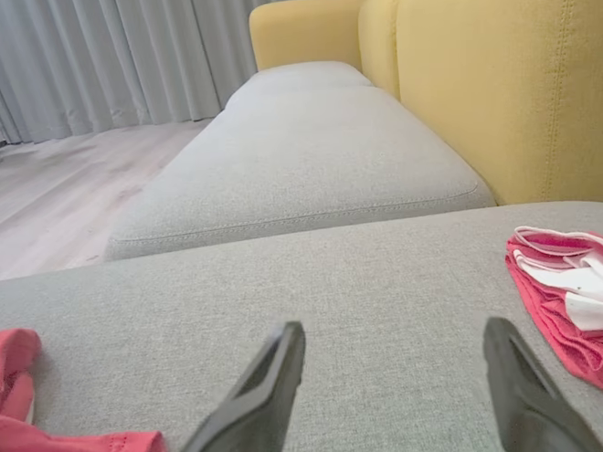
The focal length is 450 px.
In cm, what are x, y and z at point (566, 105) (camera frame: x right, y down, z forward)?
(31.5, -14.8, 51.4)

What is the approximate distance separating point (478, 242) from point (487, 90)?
1.337 feet

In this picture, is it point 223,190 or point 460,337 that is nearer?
point 460,337

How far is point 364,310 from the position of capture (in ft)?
0.95

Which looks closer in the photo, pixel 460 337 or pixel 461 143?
pixel 460 337

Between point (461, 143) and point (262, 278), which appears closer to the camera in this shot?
point (262, 278)

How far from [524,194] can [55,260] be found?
145.4cm

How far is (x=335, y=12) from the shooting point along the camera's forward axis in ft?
8.75

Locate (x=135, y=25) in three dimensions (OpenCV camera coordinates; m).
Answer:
(-1.118, -1.370, 3.593)

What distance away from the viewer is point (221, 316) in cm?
31.1

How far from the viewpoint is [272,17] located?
2.77 meters

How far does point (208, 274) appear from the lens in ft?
1.25

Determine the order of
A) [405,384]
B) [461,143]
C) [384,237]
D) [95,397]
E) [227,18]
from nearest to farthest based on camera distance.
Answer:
1. [405,384]
2. [95,397]
3. [384,237]
4. [461,143]
5. [227,18]

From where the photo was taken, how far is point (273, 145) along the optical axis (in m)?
0.85

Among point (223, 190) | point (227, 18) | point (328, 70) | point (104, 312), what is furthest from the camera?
point (227, 18)

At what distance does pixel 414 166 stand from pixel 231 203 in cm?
26.8

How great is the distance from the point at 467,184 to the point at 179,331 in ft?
1.54

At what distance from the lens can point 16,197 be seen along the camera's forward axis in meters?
2.40

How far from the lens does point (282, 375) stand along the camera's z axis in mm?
91

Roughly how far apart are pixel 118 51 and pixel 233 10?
34.20 inches

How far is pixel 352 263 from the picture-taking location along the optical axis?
0.36m

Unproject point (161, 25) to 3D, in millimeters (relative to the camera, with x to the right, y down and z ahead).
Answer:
(-946, -1378, 3585)

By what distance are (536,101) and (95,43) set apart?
3.71 meters
